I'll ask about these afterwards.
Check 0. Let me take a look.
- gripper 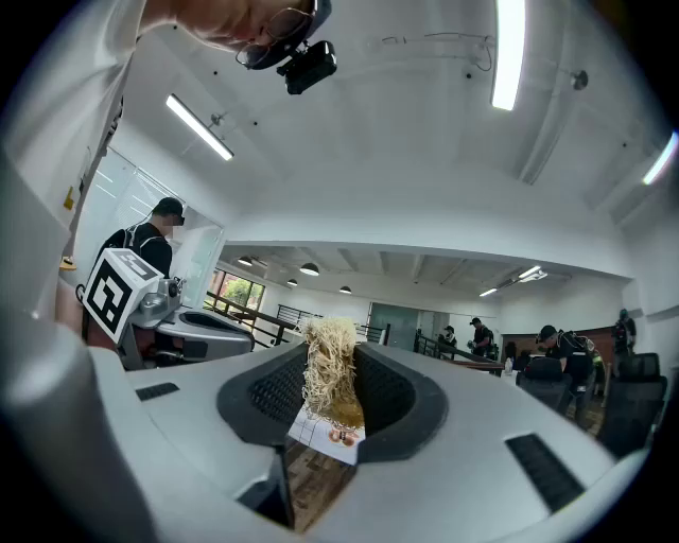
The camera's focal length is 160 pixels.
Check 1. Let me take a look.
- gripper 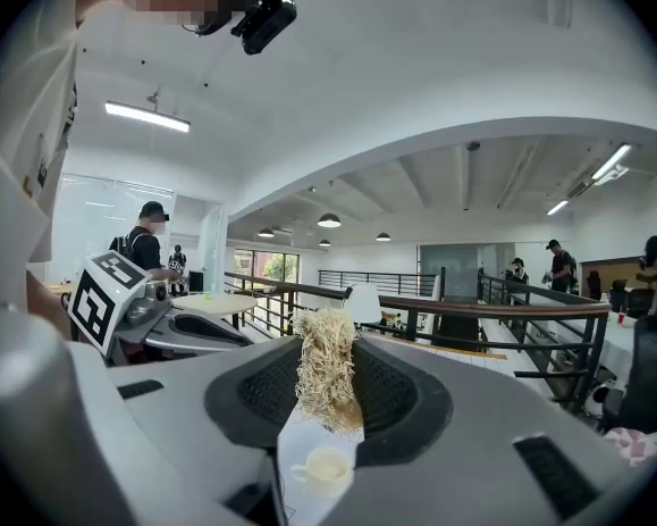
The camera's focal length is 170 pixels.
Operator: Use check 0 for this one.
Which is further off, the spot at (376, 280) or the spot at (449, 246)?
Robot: The spot at (376, 280)
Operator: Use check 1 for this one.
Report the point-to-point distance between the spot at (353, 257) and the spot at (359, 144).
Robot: 5.71 m
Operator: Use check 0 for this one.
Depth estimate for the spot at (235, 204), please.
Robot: 2.84 m
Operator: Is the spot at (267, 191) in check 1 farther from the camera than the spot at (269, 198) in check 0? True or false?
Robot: False
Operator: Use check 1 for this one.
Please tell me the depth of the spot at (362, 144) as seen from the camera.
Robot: 1.17 m
